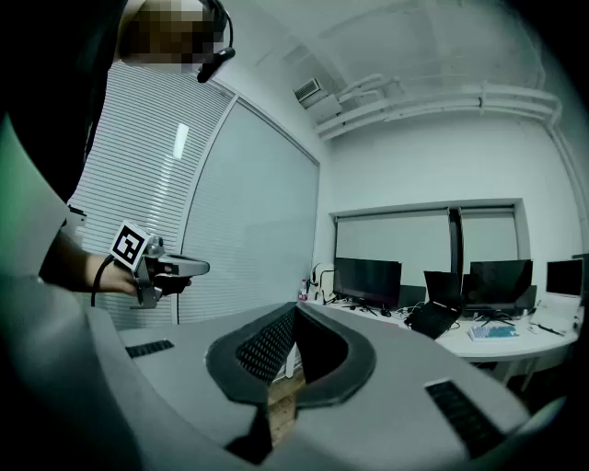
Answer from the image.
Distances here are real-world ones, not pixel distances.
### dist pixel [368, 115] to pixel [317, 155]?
Around 0.83 meters

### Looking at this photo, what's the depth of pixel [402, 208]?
Around 1.24 meters

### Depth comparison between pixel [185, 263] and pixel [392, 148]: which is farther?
Pixel [392, 148]

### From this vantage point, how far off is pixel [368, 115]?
Around 1.25 meters

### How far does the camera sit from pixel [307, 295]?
Around 1.32 meters

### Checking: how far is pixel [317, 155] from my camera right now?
Around 1.62 meters

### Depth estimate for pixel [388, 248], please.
Around 1.32 meters

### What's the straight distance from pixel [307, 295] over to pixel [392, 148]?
Around 1.96 meters

